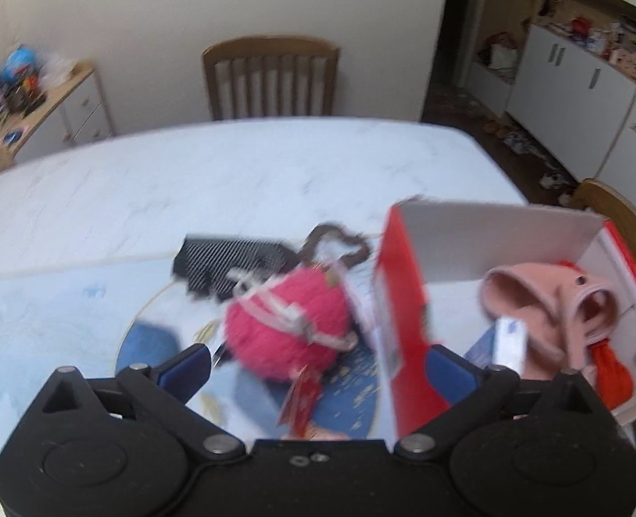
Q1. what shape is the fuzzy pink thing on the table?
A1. Roughly round, like a ball

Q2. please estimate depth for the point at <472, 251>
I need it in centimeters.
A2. about 31 cm

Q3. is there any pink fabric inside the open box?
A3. Yes, there's a pink fabric item in the box.

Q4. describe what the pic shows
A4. A black gripper with blue pads faces a white marble-look table holding a fuzzy pink item, a dark patterned item and an open red and white box with things inside, with a wooden chair and white cabinets behind.

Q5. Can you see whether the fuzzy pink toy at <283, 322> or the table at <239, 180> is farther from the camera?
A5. the table

